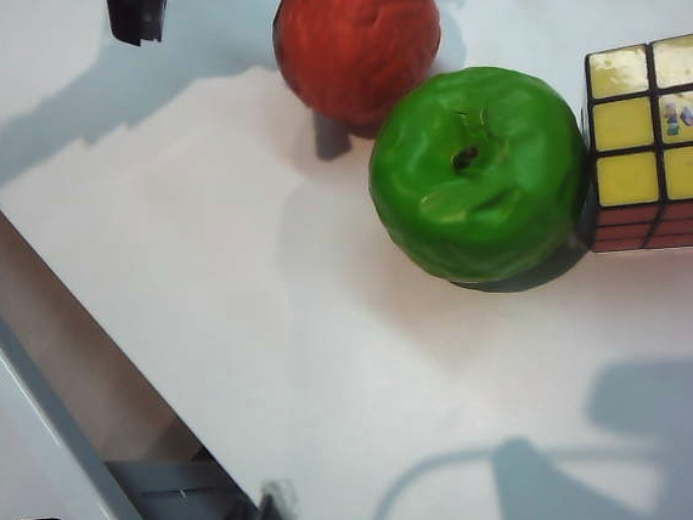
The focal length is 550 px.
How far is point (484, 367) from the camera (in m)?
0.24
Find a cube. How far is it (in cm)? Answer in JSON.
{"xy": [637, 112], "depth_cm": 18.0}
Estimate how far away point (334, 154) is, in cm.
28.9
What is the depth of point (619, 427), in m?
0.22
